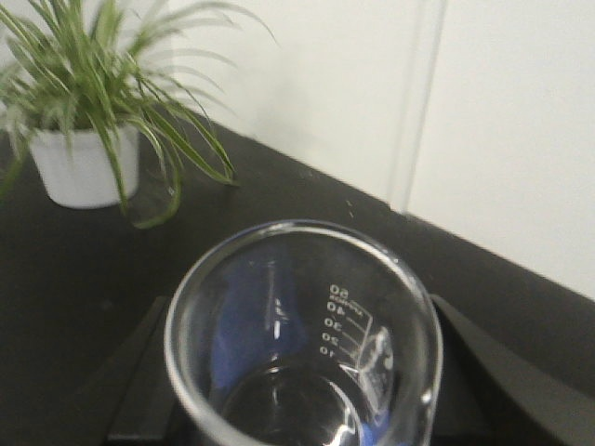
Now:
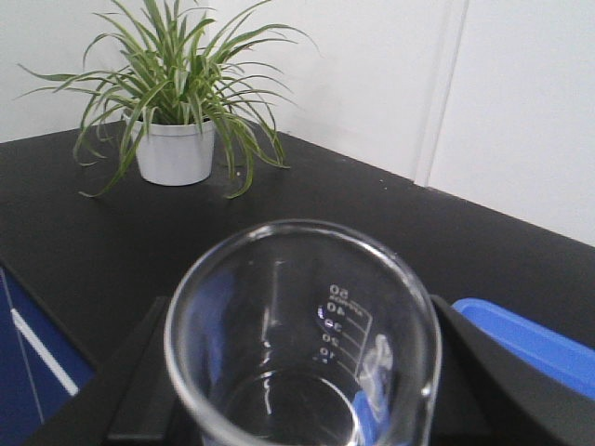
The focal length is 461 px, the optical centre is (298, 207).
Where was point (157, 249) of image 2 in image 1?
[14, 301]
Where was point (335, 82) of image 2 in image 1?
[300, 78]
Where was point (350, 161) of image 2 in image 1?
[317, 175]
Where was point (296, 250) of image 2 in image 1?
moved
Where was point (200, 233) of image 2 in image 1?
[83, 277]
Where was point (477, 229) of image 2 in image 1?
[457, 277]
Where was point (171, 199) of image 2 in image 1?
[70, 225]
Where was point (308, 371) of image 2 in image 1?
moved
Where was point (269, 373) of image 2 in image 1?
moved
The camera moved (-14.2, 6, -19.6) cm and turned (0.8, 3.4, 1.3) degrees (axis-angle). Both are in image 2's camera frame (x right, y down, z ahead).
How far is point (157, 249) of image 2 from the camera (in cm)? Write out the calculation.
Match in image 1: (14, 301)
Lens distortion: small
With the camera's turn undone = (14, 301) rotated by (-0.8, -3.4, -1.3) degrees = (-24, 319)
Parallax in x = -24 - 157 = -181 px
Pixels from centre = -24 - 298 = -322 px
Depth = (focal length * move right - pixels from centre * move ahead) / parallax = (461 * (-14.2) - (-322) * (-19.6)) / (-181) = (-6546.2 - 6311.2) / (-181) = -12857.4 / (-181) = 71.0 cm
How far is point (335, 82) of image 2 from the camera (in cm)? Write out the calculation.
Match in image 1: (300, 78)
Lens distortion: small
With the camera's turn undone = (300, 78) rotated by (-0.8, -3.4, -1.3) degrees = (270, 85)
Parallax in x = 270 - 335 = -65 px
Pixels from centre = 270 - 298 = -28 px
Depth = (focal length * move right - pixels from centre * move ahead) / parallax = (461 * (-14.2) - (-28) * (-19.6)) / (-65) = (-6546.2 - 548.8) / (-65) = -7095 / (-65) = 109.2 cm
